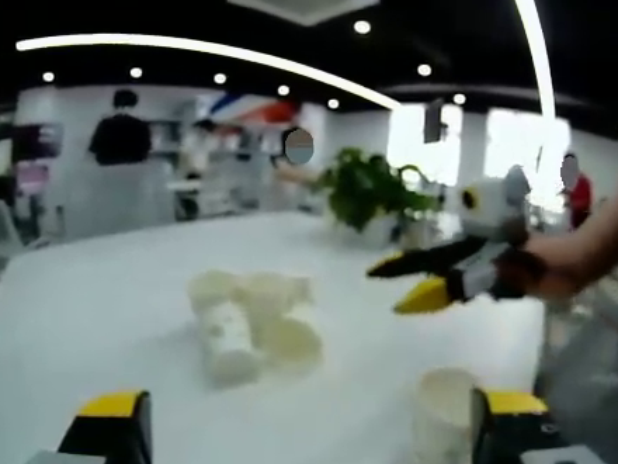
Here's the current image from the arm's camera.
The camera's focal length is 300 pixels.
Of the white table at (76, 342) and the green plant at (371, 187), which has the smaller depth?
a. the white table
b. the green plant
a
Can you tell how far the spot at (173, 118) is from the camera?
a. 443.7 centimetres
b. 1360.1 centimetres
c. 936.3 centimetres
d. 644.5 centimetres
a
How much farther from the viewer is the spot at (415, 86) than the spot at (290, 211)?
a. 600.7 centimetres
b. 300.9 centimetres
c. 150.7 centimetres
b
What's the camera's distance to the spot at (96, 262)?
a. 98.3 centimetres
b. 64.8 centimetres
b
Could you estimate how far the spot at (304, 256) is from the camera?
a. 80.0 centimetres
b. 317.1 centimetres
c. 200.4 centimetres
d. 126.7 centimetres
a
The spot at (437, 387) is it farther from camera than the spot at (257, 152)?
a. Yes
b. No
b
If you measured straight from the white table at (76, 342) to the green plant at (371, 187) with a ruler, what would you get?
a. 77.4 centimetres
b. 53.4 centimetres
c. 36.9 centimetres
a
